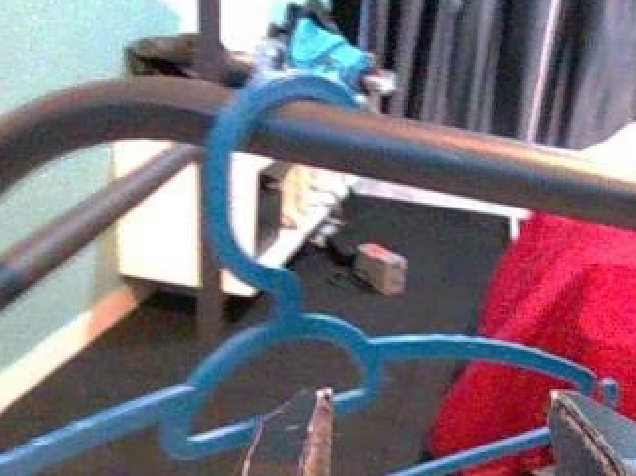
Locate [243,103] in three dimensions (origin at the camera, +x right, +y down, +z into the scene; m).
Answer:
(-0.018, -0.034, 0.207)

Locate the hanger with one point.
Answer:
(268, 270)

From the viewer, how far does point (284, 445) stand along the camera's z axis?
90mm

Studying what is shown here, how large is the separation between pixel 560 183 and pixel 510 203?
0.047 ft

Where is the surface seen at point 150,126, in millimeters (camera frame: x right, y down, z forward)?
(-45, -30, 226)

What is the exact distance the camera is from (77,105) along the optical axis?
228 millimetres

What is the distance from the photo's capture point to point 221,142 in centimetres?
20.4

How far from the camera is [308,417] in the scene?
97 millimetres

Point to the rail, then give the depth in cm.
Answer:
(534, 179), 20.4 cm

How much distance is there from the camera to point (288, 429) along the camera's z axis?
0.306ft

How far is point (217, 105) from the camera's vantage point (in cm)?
21.9

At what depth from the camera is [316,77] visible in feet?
0.707

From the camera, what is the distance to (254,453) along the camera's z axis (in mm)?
88
